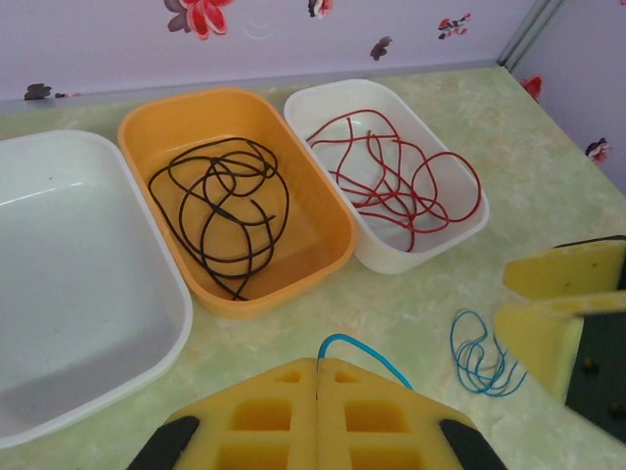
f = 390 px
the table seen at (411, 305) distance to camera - 407 millimetres.
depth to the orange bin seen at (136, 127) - 382 millimetres.
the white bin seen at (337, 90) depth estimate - 479 millimetres.
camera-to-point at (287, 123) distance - 415 millimetres.
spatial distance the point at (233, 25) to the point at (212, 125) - 149 millimetres.
